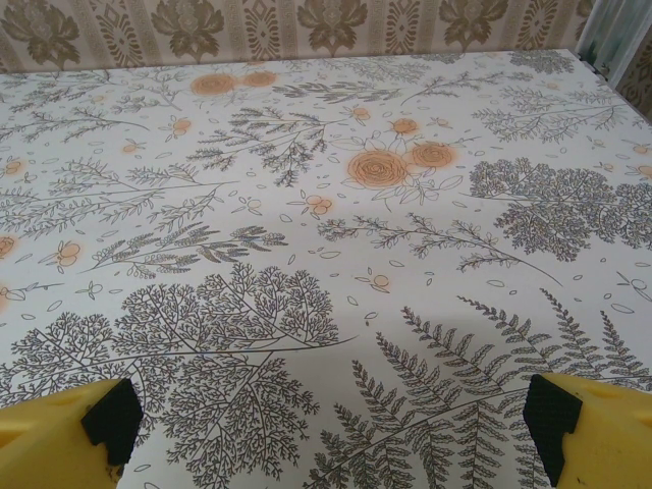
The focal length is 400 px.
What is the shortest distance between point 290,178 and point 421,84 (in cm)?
16.6

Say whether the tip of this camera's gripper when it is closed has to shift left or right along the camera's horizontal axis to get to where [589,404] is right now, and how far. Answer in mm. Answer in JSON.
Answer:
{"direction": "right", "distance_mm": 47}

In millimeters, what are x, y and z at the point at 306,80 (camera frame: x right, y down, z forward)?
(-20, -144, 351)

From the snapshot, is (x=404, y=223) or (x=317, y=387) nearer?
(x=317, y=387)

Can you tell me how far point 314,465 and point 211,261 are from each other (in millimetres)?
116

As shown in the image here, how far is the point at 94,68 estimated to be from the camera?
411 millimetres

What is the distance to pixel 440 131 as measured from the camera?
0.974 ft

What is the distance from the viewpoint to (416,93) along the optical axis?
13.20 inches

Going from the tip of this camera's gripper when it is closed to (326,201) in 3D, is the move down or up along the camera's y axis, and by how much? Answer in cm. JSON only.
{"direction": "up", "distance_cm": 6.2}

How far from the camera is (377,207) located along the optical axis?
9.60 inches

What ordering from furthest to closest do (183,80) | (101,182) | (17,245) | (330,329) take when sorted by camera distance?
(183,80)
(101,182)
(17,245)
(330,329)

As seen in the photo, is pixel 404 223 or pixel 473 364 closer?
pixel 473 364

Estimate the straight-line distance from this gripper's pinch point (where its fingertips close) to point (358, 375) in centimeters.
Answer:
8.5

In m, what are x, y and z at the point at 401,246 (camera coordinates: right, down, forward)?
(0.041, 0.001, 0.223)

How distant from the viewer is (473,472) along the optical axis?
14.8 cm

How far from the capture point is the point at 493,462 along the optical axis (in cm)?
15.0

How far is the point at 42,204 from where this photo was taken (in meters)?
0.250

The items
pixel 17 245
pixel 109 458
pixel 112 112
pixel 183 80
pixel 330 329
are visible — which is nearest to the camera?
pixel 109 458

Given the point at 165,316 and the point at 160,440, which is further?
the point at 165,316

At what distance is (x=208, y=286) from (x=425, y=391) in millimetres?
118

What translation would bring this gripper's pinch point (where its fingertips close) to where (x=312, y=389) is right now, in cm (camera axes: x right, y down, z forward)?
(-0.8, 2.7, 7.7)

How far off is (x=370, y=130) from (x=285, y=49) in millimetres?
178

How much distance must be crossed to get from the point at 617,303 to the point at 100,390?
0.223 meters

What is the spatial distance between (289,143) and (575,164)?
7.82 inches

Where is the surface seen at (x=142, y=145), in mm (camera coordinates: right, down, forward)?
(-138, -73, 291)

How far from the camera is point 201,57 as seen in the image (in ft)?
1.343

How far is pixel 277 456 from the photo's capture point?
0.153 metres
